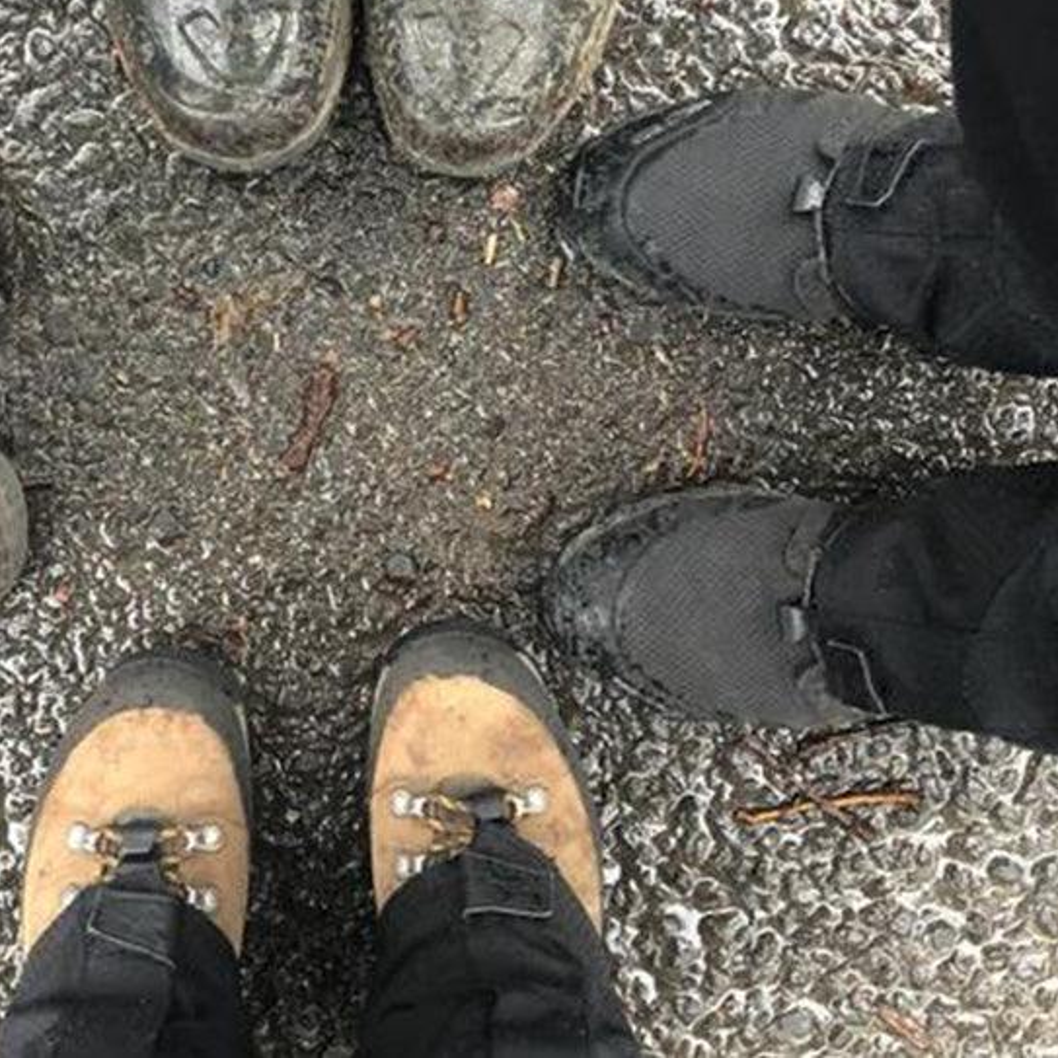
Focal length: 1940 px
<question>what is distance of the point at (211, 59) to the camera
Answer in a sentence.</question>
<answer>Its depth is about 34.2 inches.</answer>
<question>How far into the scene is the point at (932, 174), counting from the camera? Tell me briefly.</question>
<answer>33.1 inches, roughly.</answer>
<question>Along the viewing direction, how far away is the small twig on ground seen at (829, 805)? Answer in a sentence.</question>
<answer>The small twig on ground seen at (829, 805) sits about 37.6 inches away.</answer>
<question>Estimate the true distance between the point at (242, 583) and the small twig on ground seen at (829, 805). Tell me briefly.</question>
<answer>Estimated: 12.2 inches.</answer>
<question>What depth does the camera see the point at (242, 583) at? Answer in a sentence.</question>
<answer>I'd say 37.0 inches.</answer>
